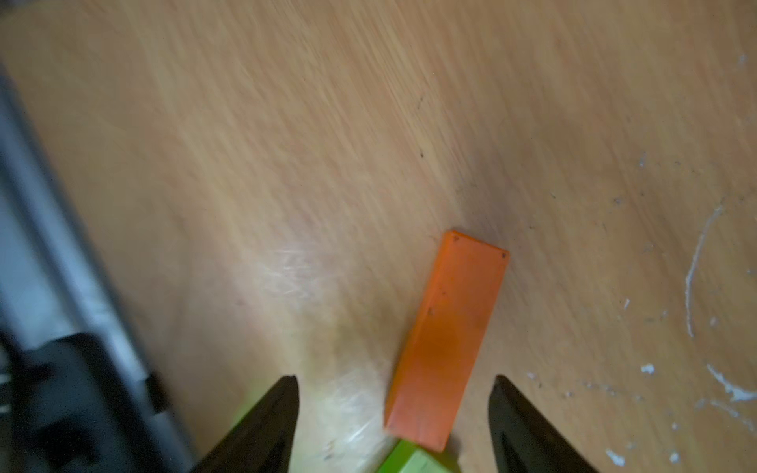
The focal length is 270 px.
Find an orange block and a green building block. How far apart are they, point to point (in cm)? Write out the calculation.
Orange block: at (440, 353), depth: about 11.5 cm
Green building block: at (408, 459), depth: about 11.8 cm
Offset in the image plane: about 4.7 cm
Depth offset = 11.8 - 11.5 = 0.3 cm
Distance = sqrt(offset in the image plane^2 + depth offset^2) = sqrt(4.7^2 + 0.3^2) = 4.7 cm
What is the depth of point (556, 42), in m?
0.128
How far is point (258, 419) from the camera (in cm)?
7.2
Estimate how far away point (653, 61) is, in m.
0.130
